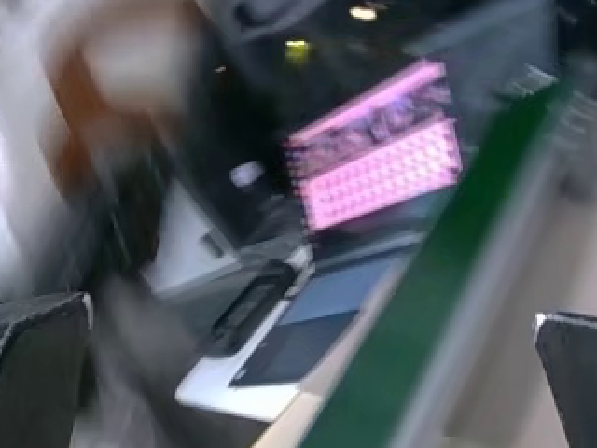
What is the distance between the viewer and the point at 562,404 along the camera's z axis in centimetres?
10.1

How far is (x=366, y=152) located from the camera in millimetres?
1016

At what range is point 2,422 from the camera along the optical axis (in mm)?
66

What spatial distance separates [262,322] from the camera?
1025 millimetres

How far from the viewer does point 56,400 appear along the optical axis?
0.280 ft

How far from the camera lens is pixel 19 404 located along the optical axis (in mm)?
71

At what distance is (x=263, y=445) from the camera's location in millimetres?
598

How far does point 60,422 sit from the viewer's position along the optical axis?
0.087m

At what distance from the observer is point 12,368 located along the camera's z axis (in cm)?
7.0
